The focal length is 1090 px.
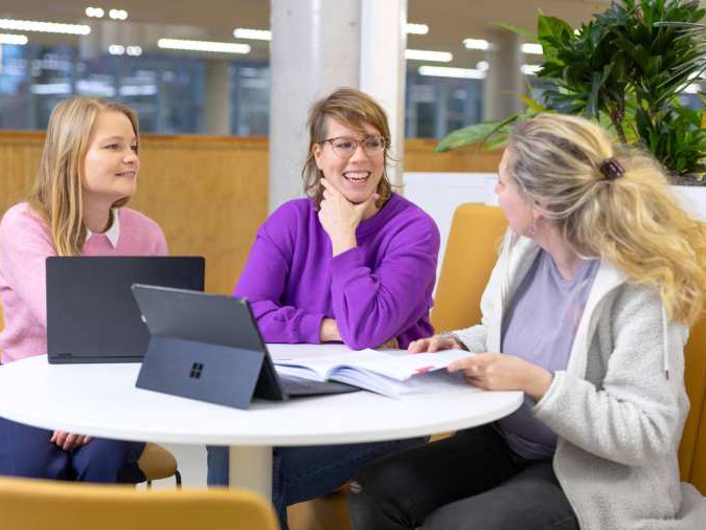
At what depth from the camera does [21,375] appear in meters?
1.87

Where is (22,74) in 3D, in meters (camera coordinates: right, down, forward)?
(-2.86, -1.65, 9.33)

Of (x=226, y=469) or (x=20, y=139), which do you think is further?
(x=20, y=139)

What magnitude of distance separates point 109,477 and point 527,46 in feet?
24.3

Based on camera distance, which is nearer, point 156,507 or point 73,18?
point 156,507

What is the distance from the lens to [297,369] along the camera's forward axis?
187 centimetres

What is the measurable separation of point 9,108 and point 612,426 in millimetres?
8334

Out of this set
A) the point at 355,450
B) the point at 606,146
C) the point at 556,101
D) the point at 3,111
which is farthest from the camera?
the point at 3,111

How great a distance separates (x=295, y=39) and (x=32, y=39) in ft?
20.0

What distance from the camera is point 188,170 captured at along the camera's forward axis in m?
5.95

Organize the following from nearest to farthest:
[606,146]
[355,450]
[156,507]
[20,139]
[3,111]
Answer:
[156,507], [606,146], [355,450], [20,139], [3,111]

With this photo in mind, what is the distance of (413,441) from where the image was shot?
236 centimetres

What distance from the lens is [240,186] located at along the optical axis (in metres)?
6.14

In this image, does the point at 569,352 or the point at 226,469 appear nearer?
the point at 569,352

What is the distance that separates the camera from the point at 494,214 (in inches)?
116

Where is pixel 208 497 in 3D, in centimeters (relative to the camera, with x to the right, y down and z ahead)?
(-15, 25, 115)

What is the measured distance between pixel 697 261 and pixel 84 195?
1.39 m

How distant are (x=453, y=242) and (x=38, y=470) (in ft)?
4.60

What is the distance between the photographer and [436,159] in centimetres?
634

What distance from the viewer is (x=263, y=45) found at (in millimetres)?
10633

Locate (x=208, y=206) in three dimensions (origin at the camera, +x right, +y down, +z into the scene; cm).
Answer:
(-81, -32, 605)

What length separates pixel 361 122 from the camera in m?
2.46

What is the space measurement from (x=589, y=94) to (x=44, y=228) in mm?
1607
